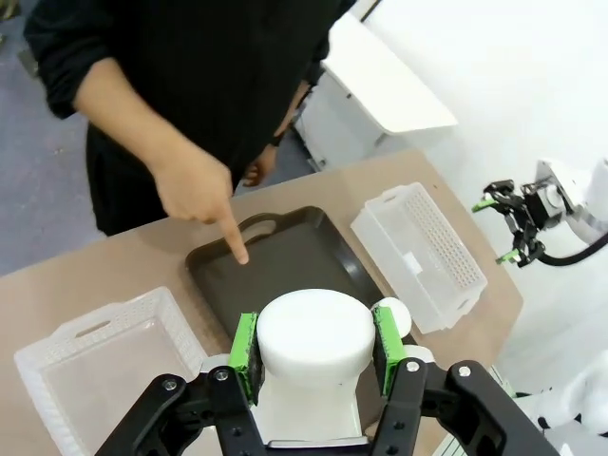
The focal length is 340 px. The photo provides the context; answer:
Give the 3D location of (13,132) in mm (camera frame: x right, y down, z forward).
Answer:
(-1388, -480, 1172)

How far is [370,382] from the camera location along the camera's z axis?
1.729ft

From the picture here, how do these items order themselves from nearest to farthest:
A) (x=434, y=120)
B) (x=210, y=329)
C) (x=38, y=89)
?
1. (x=210, y=329)
2. (x=434, y=120)
3. (x=38, y=89)

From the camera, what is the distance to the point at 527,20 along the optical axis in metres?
1.023

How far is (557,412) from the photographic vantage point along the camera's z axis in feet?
1.996

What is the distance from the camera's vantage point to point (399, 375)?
4.03 inches

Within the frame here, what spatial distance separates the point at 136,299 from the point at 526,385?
2048 millimetres

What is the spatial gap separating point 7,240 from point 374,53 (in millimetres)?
1686

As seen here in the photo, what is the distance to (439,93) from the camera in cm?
147.7

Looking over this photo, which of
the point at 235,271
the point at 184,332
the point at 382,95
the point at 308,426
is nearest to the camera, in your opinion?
the point at 308,426

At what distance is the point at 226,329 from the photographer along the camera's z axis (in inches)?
18.58

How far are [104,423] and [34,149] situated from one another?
144.2 centimetres

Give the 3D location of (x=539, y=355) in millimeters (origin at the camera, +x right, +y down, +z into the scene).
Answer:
(1260, 659, 1454)

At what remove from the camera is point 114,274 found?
438 mm

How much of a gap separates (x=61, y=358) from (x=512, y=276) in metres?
1.775

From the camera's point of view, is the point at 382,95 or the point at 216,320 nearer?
the point at 216,320

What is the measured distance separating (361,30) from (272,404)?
1.658 meters

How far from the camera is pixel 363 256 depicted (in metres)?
0.665

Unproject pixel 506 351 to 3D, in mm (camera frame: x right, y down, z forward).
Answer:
(1136, 666, 1611)

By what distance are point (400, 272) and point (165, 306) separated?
413 millimetres

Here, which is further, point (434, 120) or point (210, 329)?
point (434, 120)

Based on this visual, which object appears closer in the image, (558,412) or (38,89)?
(558,412)

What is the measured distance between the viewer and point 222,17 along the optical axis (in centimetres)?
35.0
